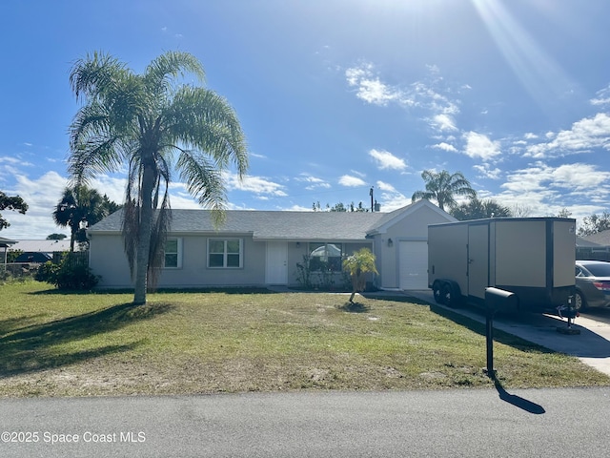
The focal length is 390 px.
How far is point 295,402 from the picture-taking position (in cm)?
466

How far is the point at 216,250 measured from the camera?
18.6 meters

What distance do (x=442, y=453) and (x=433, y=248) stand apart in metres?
11.6

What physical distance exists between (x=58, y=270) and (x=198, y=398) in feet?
50.6

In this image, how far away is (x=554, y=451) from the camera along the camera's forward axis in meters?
3.55

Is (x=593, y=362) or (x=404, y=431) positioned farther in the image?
(x=593, y=362)

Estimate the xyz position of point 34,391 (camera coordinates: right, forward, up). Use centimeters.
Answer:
(-338, 493, -203)

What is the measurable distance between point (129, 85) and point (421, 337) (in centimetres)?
958

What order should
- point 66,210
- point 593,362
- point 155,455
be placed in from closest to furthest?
point 155,455 < point 593,362 < point 66,210

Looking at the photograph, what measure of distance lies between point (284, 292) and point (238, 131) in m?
7.15

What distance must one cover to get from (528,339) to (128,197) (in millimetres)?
11155

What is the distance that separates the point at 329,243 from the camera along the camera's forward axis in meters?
19.1

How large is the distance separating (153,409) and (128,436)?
626 mm

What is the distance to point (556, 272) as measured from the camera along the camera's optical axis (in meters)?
10.0

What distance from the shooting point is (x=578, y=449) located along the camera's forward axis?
3.58m

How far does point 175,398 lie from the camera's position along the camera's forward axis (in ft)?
15.5

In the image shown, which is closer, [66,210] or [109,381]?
[109,381]

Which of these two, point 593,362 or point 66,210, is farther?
point 66,210

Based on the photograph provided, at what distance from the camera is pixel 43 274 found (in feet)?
65.9

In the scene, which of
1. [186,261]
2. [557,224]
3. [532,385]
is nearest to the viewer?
[532,385]

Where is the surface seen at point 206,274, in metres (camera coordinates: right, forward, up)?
(-4.60, 18.38, -2.11)

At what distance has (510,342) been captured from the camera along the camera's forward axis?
817cm

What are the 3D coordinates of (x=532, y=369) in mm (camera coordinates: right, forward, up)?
(3486, 6043, -2156)
